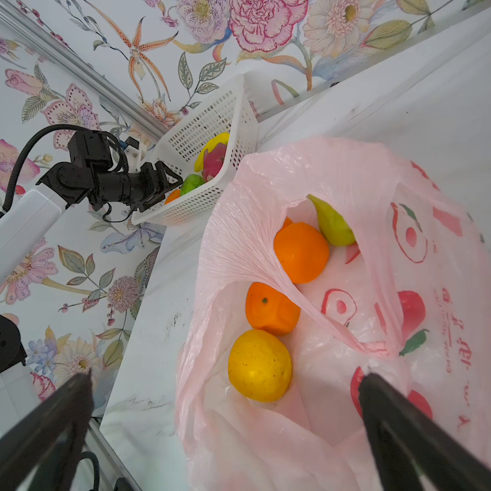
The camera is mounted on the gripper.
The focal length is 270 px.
Prompt: If you slide a sheet of paper up over the printed photo from its bottom edge, which of the green fruit at 334,227 or the yellow fruit at 261,363 gets hidden first?
Response: the yellow fruit

Prompt: After a horizontal flip of this frame, like a selfie preview, where would the green fruit at 334,227 appear: right or left?
Response: left

